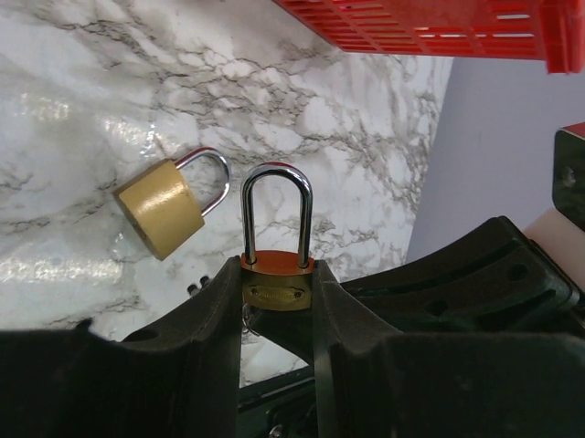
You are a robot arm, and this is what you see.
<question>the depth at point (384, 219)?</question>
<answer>0.623 metres</answer>
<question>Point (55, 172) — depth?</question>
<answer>0.231 metres</answer>
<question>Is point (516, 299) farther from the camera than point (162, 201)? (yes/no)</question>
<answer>no</answer>
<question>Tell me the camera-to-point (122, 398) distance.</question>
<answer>0.047 metres</answer>
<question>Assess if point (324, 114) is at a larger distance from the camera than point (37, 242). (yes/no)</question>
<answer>yes</answer>
